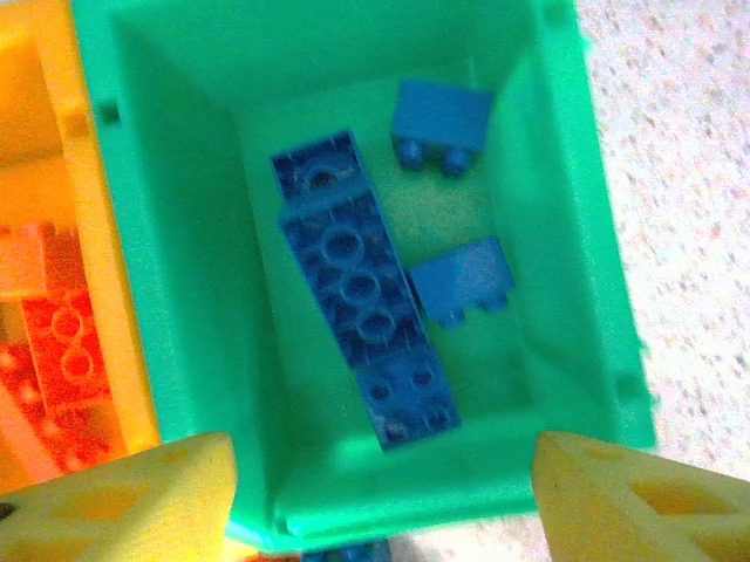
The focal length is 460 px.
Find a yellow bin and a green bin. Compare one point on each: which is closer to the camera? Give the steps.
Yellow bin: pixel (47, 142), depth ≈ 17.6 cm
Green bin: pixel (176, 293), depth ≈ 11.8 cm
Depths: 11.8 < 17.6
Closer: green bin
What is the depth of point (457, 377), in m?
0.185
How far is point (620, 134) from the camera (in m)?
0.178
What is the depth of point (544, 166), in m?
0.119
